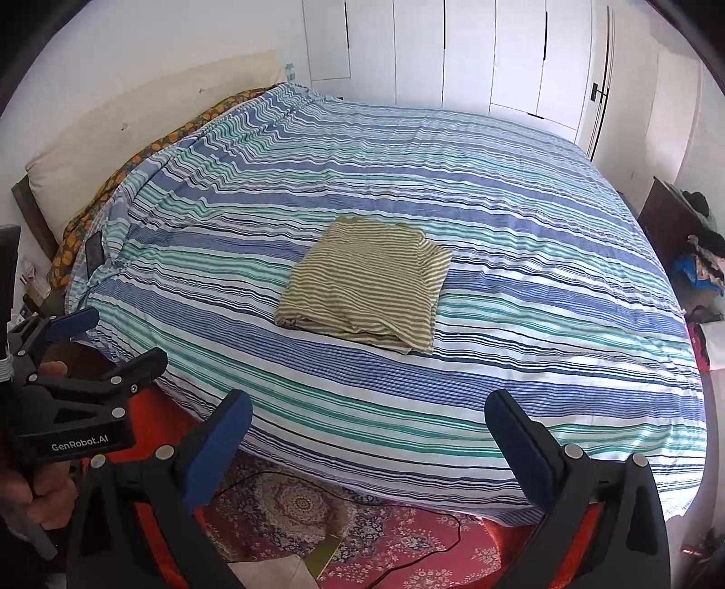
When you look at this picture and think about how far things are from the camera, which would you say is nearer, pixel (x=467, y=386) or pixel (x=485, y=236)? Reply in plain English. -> Pixel (x=467, y=386), I think.
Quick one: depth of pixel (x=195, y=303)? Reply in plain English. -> Close to 437 mm.
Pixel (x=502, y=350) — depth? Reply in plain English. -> Approximately 348 mm.
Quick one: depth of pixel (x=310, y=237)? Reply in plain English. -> Around 543 mm.
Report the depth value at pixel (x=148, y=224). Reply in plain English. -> About 602 mm.
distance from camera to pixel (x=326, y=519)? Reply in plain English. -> It's roughly 588 mm from the lens.
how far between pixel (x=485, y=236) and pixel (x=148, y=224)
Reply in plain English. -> Close to 884 mm.
